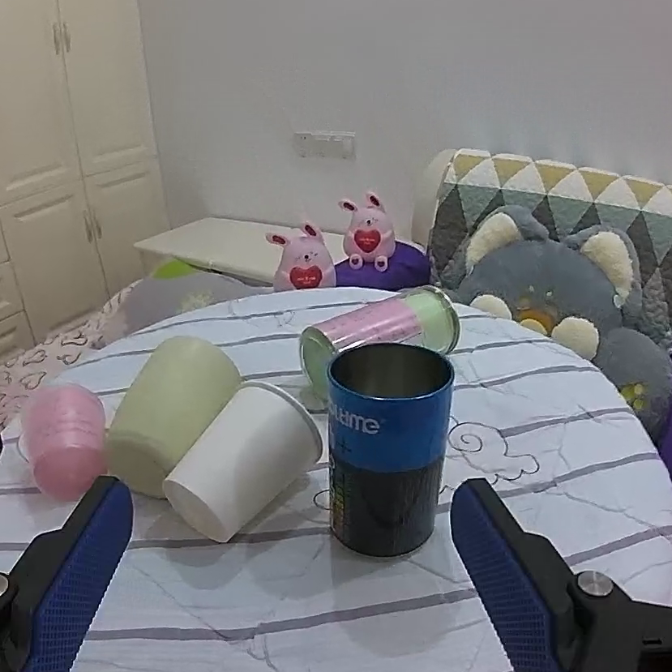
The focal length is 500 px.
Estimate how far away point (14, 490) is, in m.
0.34
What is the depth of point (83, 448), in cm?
31.6
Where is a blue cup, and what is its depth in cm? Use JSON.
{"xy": [390, 448], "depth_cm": 23.4}
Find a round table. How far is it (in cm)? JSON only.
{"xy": [298, 650], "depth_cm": 22.3}
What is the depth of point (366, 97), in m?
1.32
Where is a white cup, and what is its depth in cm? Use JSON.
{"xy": [241, 461], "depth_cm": 28.3}
